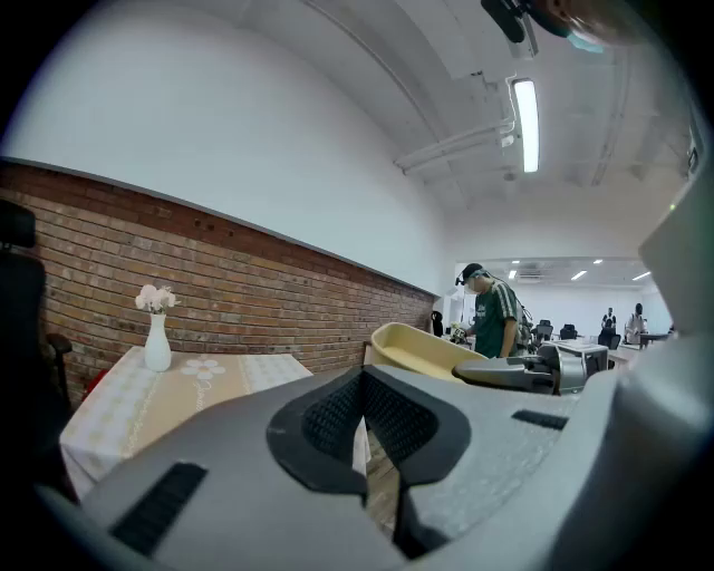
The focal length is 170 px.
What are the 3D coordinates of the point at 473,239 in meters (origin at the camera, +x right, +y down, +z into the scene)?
(2.156, -0.849, 2.765)

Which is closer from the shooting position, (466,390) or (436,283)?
(466,390)

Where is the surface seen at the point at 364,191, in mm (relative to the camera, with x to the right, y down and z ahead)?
(47, -838, 1402)

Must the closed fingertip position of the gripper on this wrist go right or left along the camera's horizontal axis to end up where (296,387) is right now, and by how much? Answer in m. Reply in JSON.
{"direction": "left", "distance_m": 0.041}

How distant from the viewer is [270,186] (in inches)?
32.91

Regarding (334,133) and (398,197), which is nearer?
(334,133)

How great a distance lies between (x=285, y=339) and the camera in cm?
106.1

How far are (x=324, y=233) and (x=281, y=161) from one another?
55.2cm

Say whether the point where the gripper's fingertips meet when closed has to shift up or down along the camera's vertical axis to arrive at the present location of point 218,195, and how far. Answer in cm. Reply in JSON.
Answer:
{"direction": "up", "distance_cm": 49.8}

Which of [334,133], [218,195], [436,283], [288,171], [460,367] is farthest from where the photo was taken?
[436,283]

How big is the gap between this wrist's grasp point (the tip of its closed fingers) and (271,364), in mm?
836

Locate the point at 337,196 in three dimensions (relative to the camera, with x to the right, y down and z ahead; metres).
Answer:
(-0.163, -0.666, 1.192)

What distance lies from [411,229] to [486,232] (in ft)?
5.961

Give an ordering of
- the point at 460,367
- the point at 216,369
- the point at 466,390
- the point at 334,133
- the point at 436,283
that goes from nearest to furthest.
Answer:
the point at 466,390, the point at 460,367, the point at 216,369, the point at 334,133, the point at 436,283

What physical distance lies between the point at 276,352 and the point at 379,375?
1.151 m

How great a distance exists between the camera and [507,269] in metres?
2.789

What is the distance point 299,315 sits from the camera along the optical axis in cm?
114.3

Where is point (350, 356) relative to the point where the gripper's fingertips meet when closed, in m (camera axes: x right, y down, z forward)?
(-0.084, 0.627, 1.400)

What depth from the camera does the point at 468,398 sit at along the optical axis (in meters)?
0.063

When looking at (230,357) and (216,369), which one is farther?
(230,357)

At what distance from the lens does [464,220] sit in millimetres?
2892

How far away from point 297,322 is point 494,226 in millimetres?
3487

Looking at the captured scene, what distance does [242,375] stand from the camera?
55.6cm

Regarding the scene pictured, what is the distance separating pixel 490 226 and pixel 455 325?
1.997 m

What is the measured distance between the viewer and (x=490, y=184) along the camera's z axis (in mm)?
2153

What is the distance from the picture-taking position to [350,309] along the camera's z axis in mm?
1501

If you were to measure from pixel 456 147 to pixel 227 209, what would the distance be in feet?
7.239
